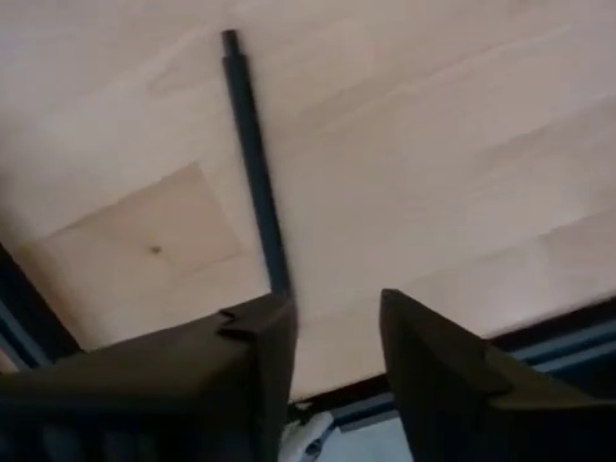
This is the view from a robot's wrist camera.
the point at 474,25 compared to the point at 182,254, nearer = The point at 474,25
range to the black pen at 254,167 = 17.7 cm
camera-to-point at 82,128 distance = 17.4 cm
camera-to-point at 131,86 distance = 16.9 cm
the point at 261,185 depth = 18.1 cm
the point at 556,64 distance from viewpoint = 17.1 cm
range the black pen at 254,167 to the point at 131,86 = 6.1 cm
